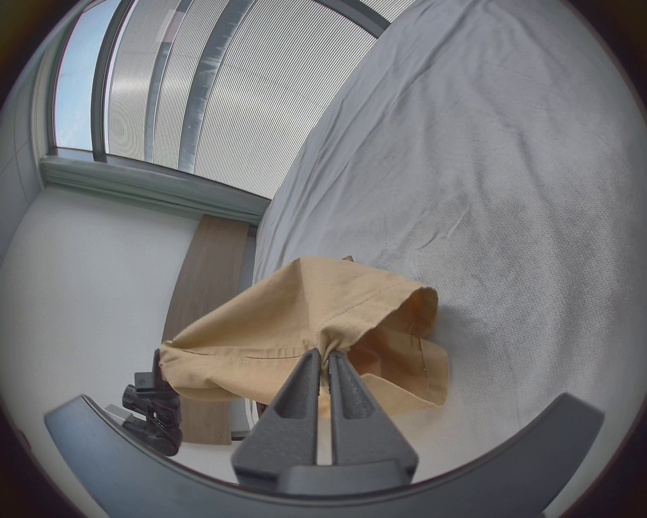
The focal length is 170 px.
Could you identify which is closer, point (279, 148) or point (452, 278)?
point (452, 278)

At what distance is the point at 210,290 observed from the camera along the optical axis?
968mm

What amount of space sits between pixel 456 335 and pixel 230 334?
0.866ft

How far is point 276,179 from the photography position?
4.071ft

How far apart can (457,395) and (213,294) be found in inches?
46.36

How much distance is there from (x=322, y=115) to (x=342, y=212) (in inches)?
29.09

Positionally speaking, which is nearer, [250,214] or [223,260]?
[223,260]

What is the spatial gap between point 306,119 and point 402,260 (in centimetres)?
112.9

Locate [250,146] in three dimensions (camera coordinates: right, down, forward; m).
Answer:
(-0.483, -0.741, 0.989)

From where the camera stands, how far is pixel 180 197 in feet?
3.344

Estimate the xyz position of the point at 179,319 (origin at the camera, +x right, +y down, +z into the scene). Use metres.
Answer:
(-0.813, 0.342, 0.788)

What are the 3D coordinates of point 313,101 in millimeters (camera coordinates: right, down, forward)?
(-55, -937, 830)

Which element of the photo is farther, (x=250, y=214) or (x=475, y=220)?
(x=250, y=214)

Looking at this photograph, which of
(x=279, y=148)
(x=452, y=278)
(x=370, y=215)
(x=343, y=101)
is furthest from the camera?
(x=279, y=148)

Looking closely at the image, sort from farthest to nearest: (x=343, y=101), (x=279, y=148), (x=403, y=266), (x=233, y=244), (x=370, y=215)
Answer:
1. (x=233, y=244)
2. (x=279, y=148)
3. (x=343, y=101)
4. (x=370, y=215)
5. (x=403, y=266)

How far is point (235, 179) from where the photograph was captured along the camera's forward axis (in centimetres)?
116.3

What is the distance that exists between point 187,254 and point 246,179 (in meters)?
0.685

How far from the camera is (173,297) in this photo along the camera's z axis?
2.713 feet

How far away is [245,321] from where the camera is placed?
0.200 meters

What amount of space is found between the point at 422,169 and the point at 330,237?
0.232 metres

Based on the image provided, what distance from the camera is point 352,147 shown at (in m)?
0.402

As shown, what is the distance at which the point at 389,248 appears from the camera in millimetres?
247

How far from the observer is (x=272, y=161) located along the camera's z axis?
1113 mm
